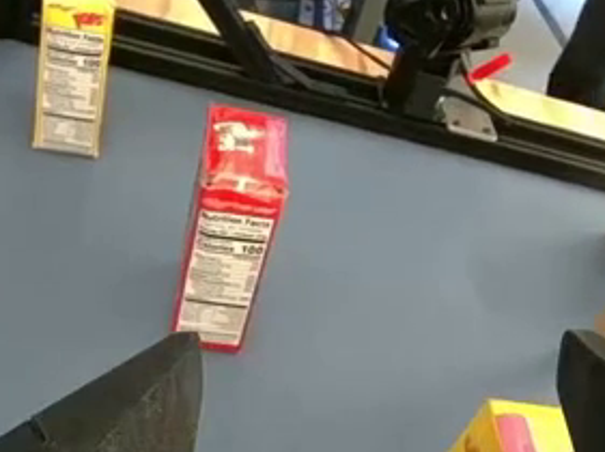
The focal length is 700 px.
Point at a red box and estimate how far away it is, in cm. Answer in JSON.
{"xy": [242, 171], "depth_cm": 33.9}
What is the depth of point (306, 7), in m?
2.508
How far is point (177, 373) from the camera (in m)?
0.090
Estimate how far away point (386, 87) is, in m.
0.662
